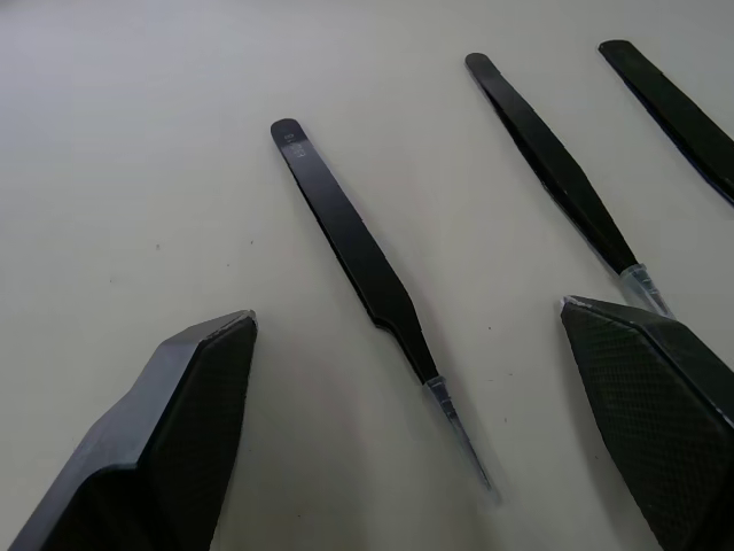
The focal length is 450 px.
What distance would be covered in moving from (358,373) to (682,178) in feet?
0.358

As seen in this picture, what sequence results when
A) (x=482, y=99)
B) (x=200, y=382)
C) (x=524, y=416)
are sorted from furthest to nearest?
(x=482, y=99)
(x=524, y=416)
(x=200, y=382)

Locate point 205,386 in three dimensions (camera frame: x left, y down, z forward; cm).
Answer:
(2.6, 1.8, 7.1)

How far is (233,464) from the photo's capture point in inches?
3.20

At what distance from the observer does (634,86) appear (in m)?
0.150

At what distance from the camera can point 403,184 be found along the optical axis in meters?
0.127

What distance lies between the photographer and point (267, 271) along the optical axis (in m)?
0.113

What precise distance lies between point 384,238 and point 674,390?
72 millimetres

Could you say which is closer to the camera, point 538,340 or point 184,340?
point 184,340

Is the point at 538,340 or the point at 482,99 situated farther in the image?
the point at 482,99

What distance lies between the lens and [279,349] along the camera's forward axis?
10.2 centimetres

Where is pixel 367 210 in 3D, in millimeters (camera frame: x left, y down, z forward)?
(0, -17, 123)

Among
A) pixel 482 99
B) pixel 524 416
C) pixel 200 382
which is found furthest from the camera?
pixel 482 99

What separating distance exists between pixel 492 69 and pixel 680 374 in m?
0.123

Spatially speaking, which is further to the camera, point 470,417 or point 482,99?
point 482,99

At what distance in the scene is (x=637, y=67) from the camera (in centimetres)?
15.3

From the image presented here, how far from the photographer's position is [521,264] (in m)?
0.112

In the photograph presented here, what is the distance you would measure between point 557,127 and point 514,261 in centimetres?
5.5

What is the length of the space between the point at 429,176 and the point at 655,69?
0.094 metres

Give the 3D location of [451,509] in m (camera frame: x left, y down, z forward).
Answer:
(-0.016, 0.044, 0.084)

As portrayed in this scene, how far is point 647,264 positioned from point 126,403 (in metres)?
0.116

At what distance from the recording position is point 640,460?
7.1cm

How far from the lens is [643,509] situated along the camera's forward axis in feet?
0.232
